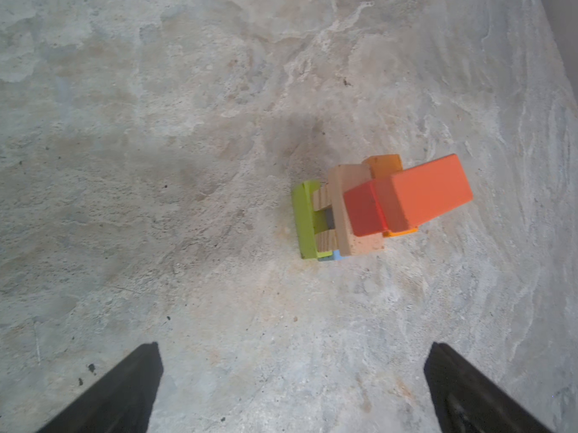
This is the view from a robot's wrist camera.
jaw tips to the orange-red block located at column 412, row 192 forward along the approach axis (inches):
3.2
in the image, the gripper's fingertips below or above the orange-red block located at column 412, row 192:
below
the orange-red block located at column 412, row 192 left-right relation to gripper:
right
